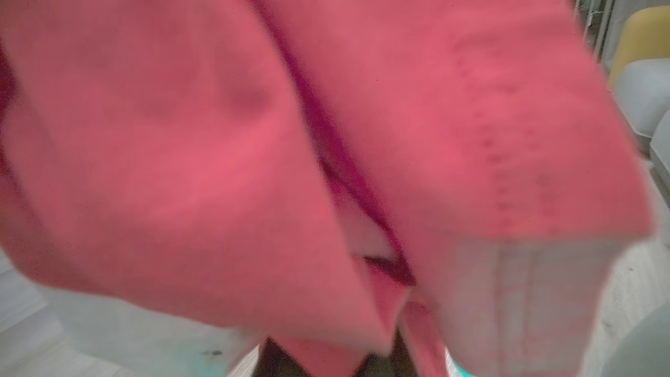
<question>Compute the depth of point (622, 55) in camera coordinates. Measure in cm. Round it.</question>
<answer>Looks like 181 centimeters.</answer>
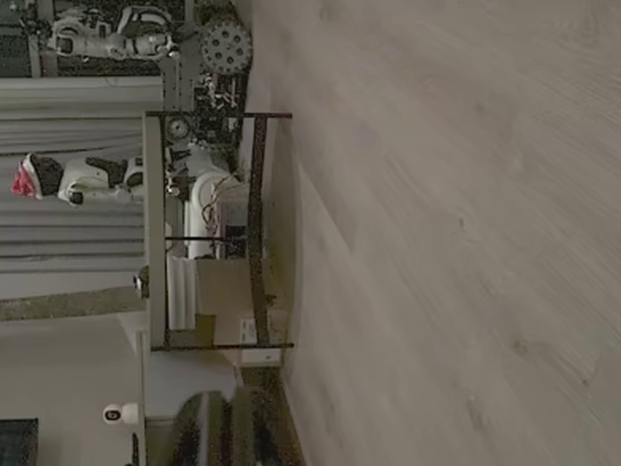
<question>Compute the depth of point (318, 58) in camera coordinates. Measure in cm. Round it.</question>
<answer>Looks like 216 centimeters.</answer>
